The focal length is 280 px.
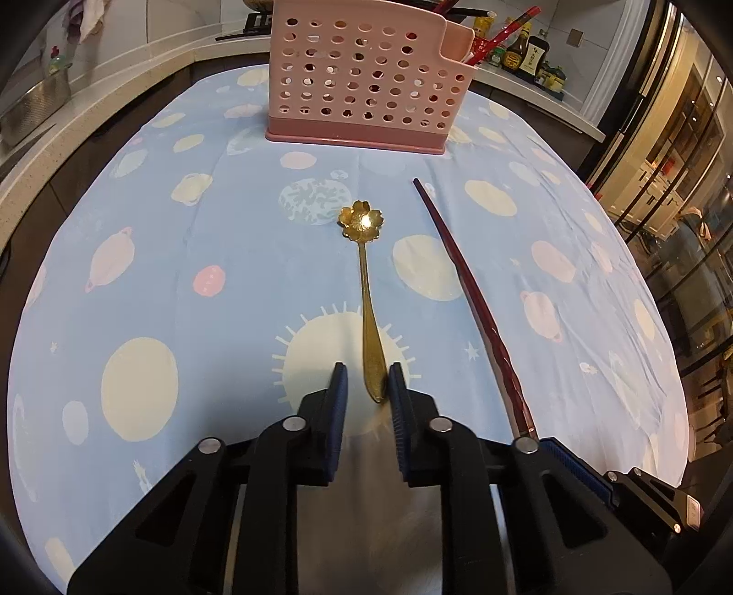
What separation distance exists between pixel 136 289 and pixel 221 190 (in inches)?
3.70

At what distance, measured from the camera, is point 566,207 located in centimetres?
26.8

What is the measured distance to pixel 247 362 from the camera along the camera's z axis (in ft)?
0.395

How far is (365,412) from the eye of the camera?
119 mm

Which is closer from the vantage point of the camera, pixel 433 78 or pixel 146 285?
pixel 146 285

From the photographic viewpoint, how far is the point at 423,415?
0.279ft

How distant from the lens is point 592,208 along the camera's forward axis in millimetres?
302

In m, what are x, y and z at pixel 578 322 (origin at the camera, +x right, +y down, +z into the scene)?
(0.163, 0.020, 0.172)

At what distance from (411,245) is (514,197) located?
15.4 cm

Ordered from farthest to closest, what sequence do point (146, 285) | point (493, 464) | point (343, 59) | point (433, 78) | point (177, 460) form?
point (433, 78) → point (343, 59) → point (146, 285) → point (177, 460) → point (493, 464)

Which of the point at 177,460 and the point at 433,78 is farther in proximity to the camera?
the point at 433,78

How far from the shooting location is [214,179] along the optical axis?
182 millimetres

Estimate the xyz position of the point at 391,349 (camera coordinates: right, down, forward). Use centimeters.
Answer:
(1.2, 2.6, 13.7)

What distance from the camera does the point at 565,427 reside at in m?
0.127

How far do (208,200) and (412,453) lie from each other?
7.66 inches

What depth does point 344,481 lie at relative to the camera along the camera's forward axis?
10.0cm

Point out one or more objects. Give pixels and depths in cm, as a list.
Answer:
- table (138,275): 12.9 cm
- pink holder (362,87): 19.1 cm
- gold flower spoon (367,293): 15.2 cm

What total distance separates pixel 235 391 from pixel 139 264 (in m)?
0.107
